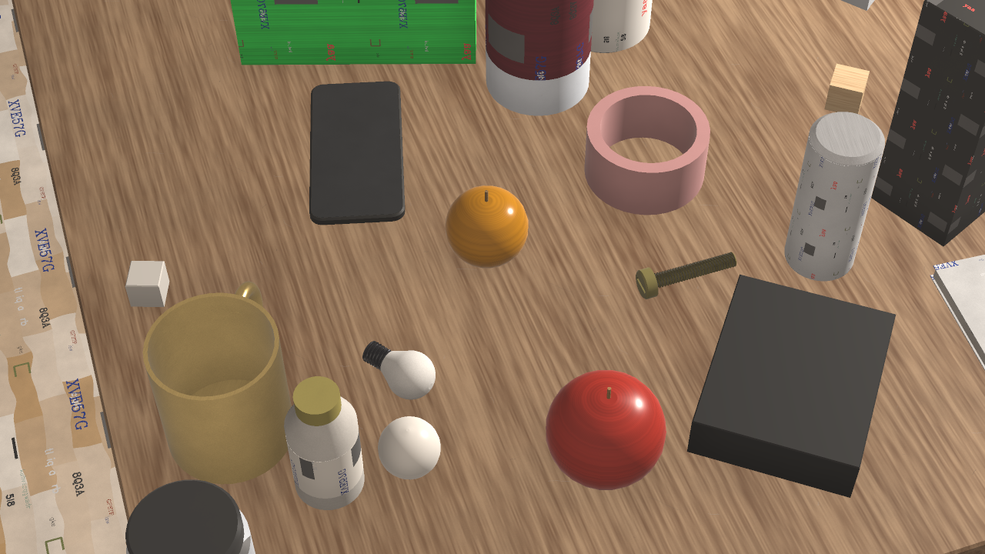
the block @ (147, 284) depth (cm): 115.1
nearer the camera, pixel (118, 46) or the can @ (833, 195): can @ (833, 195)
distance the block @ (147, 284) to the can @ (833, 195) (cm): 50.4
depth of the box @ (793, 385) (cm): 107.4
